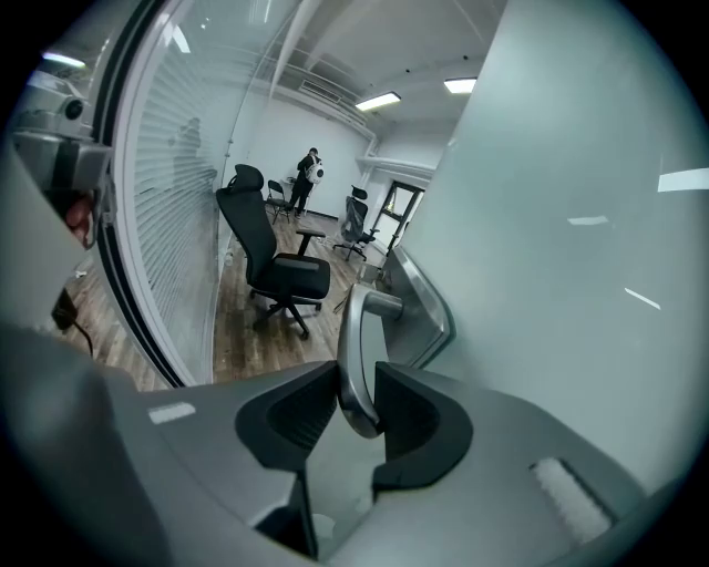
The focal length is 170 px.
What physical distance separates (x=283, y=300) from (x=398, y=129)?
4686mm

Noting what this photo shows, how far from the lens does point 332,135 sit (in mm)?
3233

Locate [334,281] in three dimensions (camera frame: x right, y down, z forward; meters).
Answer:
(-0.281, 0.017, 2.024)

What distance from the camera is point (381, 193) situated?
394.7 centimetres

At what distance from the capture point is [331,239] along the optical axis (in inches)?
123.84

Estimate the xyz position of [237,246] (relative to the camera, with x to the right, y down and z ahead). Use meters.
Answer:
(-1.446, -0.414, 1.754)

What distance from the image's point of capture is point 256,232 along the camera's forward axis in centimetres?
94.3

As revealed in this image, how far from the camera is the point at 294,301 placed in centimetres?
130.4

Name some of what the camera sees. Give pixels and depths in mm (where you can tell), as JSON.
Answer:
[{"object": "person", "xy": [302, 181], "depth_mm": 3036}, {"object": "handle", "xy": [355, 356]}]

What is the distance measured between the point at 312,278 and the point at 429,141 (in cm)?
372.0

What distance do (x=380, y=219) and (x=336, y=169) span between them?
5.698 feet

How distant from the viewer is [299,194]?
3.198 m

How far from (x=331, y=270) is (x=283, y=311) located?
1016 millimetres

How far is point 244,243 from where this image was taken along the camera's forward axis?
81.2 cm

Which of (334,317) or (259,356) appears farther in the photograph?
(334,317)

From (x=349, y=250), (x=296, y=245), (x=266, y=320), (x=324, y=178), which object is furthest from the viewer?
(x=324, y=178)

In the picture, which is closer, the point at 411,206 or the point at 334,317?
the point at 334,317

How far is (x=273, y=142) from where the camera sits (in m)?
2.731
